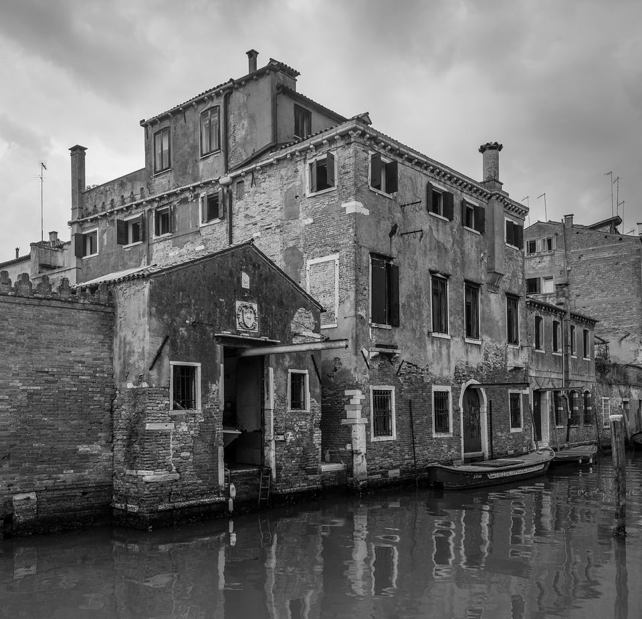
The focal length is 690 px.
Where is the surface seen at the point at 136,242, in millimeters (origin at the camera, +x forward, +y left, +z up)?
(22547, 6064, 2190)

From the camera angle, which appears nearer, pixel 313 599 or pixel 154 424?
pixel 313 599

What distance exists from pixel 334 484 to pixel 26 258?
1920cm

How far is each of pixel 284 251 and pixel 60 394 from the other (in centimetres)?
787

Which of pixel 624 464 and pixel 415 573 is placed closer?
pixel 415 573

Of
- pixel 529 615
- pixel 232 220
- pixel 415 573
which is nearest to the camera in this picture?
pixel 529 615

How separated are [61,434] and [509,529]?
8352mm

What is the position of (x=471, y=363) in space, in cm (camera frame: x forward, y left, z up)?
(2083, -456, -164)

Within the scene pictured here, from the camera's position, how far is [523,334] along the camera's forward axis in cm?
2381

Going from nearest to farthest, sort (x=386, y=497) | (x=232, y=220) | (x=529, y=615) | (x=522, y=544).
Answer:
(x=529, y=615)
(x=522, y=544)
(x=386, y=497)
(x=232, y=220)

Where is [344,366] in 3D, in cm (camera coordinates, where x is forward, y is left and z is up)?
(1689, -59, -141)

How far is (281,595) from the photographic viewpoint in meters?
8.69

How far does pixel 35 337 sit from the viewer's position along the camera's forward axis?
12008 millimetres

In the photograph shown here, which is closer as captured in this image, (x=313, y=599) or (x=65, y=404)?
(x=313, y=599)

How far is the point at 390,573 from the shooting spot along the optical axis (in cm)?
970

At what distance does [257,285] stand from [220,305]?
1.15 m

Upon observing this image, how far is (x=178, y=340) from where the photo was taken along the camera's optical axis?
12867 millimetres

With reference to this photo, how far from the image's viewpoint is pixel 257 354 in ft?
45.8

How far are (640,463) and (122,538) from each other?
19952mm

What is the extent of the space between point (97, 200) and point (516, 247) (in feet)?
48.6

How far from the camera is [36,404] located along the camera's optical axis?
1188 centimetres

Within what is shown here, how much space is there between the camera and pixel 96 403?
12.7 m

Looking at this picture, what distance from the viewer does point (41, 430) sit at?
11867mm
